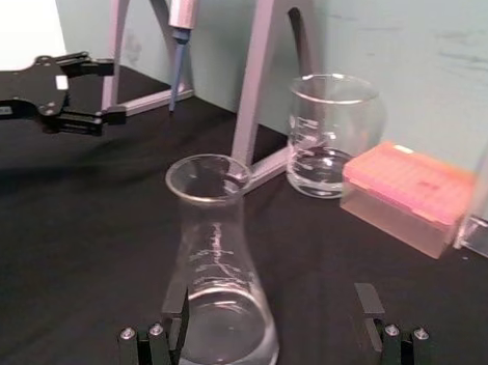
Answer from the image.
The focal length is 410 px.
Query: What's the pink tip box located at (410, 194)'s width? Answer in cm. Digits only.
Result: 11.6
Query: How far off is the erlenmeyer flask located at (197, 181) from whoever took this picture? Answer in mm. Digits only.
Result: 226
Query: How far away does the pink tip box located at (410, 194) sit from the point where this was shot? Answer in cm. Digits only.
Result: 37.6
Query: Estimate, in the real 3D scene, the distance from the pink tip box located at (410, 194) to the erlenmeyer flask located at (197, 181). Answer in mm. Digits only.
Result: 232
